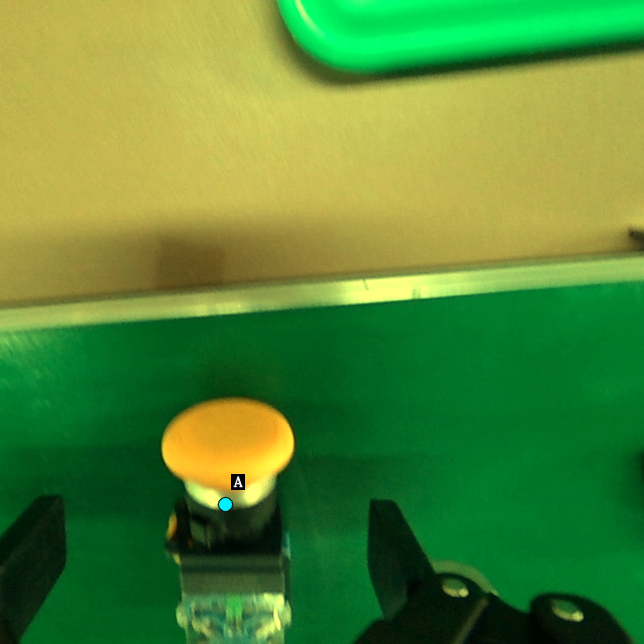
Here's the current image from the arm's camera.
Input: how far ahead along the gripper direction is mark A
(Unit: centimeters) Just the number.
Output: 1.1
